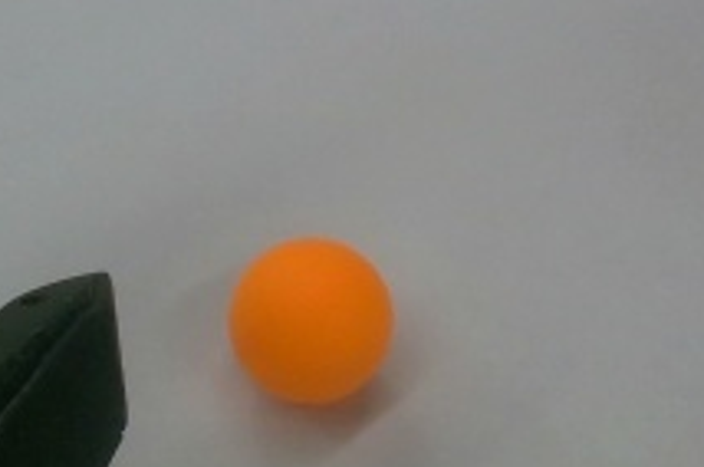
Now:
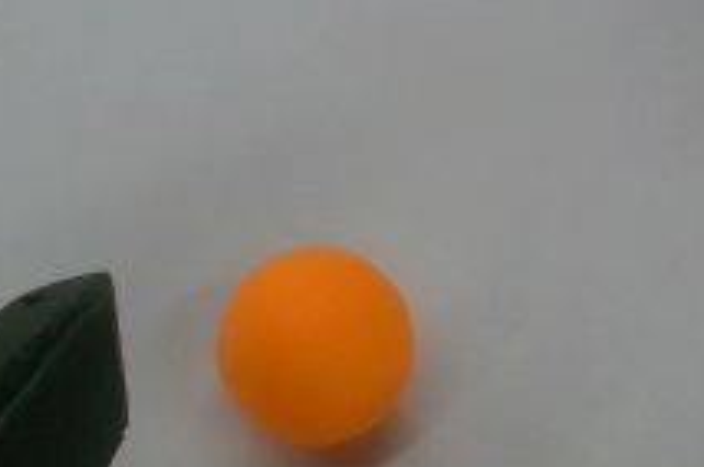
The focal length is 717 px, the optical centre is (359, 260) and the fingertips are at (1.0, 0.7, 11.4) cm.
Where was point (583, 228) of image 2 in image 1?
[562, 229]
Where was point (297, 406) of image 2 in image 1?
[297, 373]
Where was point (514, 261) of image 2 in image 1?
[494, 256]
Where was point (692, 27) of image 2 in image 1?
[670, 50]
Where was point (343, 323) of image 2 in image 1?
[335, 303]
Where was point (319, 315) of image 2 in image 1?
[315, 296]
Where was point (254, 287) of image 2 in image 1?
[258, 274]
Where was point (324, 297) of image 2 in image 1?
[318, 281]
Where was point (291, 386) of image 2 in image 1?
[291, 356]
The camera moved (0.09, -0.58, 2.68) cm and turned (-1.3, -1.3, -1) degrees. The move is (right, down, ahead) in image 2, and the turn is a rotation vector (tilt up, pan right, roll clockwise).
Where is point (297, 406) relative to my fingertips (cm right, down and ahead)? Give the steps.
Same point in image 1: (297, 373)
Lens distortion: small
Without the rotation = (297, 373) rotated by (1.3, 1.3, 1) degrees = (312, 355)
Shift in y = 355 - 406 = -51 px
Pixels from centre = 355 - 260 = 95 px
Depth = (focal length × move down - pixels from centre × move ahead) / shift = (717 × (-0.58) - 95 × 2.68) / (-51) = (-415.86 - 254.6) / (-51) = -670.46 / (-51) = 13.1 cm
Right of the camera = (x - centre x) × depth / focal length = (297 - 359) × 13.1 / 717 = -1.1 cm
Down from the camera = (y - centre y) × depth / focal length = (406 - 260) × 13.1 / 717 = 2.7 cm
From the fingertips = (right, down, depth) - fingertips = (-1.1, 2.7, 13.1) - (1.0, 0.7, 11.4) = (-2.1, 2.0, 1.7) cm
If I closed now, would that point be between the fingertips? no
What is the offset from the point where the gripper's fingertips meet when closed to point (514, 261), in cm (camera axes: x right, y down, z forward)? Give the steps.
Same point in image 1: (494, 256)
Lens distortion: small
Without the rotation = (494, 256) rotated by (1.3, 1.3, 1) degrees = (511, 242)
Shift in y = 242 - 261 = -19 px
Pixels from centre = 242 - 260 = -18 px
Depth = (focal length × move down - pixels from centre × move ahead) / shift = (717 × (-0.58) - (-18) × 2.68) / (-19) = (-415.86 - (-48.24)) / (-19) = -367.62 / (-19) = 19.3 cm
Right of the camera = (x - centre x) × depth / focal length = (514 - 359) × 19.3 / 717 = 4.2 cm
Down from the camera = (y - centre y) × depth / focal length = (261 - 260) × 19.3 / 717 = 0.0 cm
From the fingertips = (right, down, depth) - fingertips = (4.2, 0.0, 19.3) - (1.0, 0.7, 11.4) = (3.2, -0.7, 7.9) cm
If I closed now, would that point be between the fingertips? no
